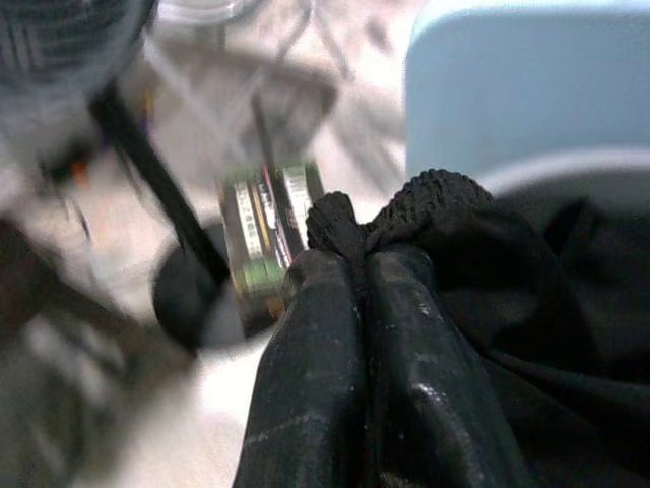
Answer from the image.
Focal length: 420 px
> Need depth of the surface at (68, 42) from the camera. Round it.
10 inches.
> Looking at this photo, what's the depth of the surface at (68, 368)? Round it.
34 inches.
> What depth does the camera see the surface at (80, 163) at? Round it.
40 inches.
> What's the range from the camera to the surface at (428, 119)? Round it.
10 inches.
> Camera distance of the surface at (613, 40)? Round it.
8 inches.
